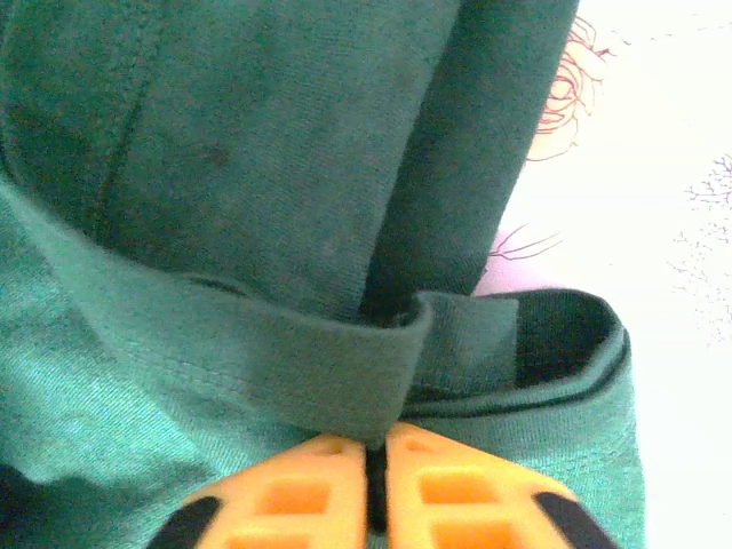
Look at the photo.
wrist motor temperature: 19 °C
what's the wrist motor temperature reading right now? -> 19 °c
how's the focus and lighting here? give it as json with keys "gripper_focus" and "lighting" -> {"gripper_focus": "blurry", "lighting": "bright, with the white surface washed out"}
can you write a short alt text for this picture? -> an orange gripper closes in on folded green fabric lying on a white surface with thin line drawings.
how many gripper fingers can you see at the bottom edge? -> two fingers
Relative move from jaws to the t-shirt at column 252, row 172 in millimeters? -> left 25; up 52; forward 22
